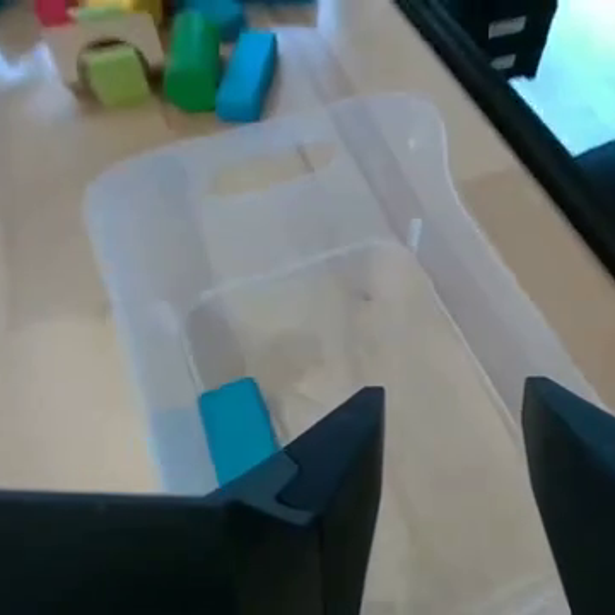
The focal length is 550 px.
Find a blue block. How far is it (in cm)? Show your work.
Location: (251, 65)
Opposite edges: (226, 69), (268, 83)
Span in pixels = √((268 - 226)² + (83 - 69)²) = 44 px
Physical span ≈ 2.7 cm
Distance = focal length · physical span / span in pixels = 550 · 2.7 / 44 = 33.8 cm
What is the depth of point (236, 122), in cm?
33.6
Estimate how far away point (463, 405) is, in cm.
24.5
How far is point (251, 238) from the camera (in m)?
0.289
